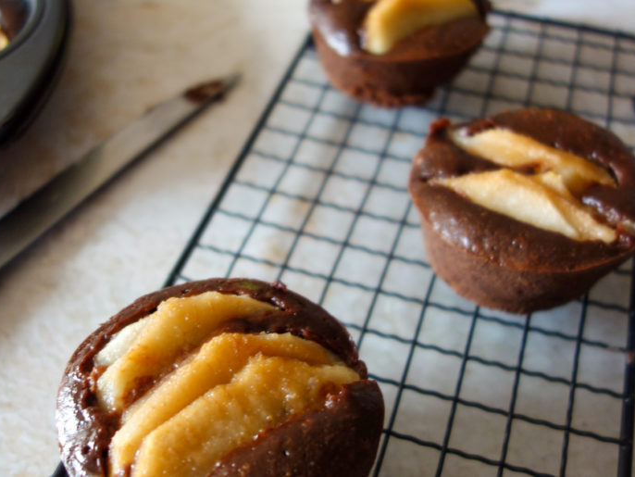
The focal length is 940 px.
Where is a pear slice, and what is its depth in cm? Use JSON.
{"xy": [531, 202], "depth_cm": 26.3}
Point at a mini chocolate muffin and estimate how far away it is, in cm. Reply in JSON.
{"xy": [529, 207], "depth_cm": 26.3}
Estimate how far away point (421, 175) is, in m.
0.280
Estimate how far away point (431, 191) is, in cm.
27.4
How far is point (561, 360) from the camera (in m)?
0.278
